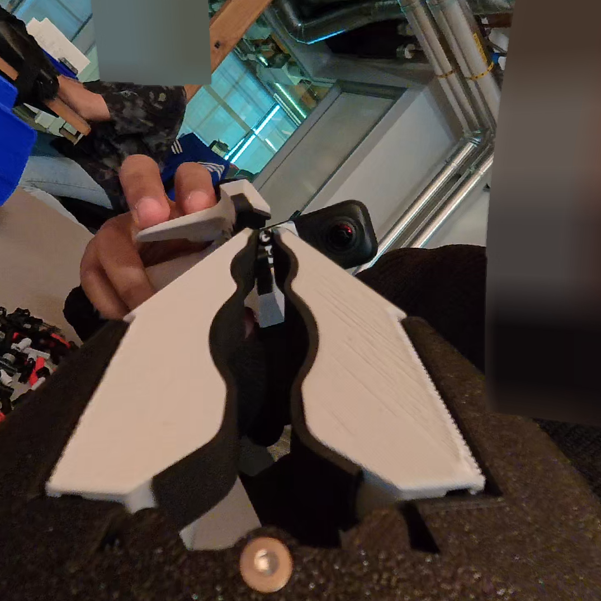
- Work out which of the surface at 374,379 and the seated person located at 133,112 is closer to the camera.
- Should be the surface at 374,379.
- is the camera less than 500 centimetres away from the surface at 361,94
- yes
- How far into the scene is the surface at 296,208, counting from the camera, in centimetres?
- I'd say 371.7 centimetres.
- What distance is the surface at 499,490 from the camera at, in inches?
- Maybe 2.7 inches.
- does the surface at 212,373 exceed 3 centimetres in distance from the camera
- yes
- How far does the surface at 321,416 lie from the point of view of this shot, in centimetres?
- It's roughly 7.6 centimetres from the lens.
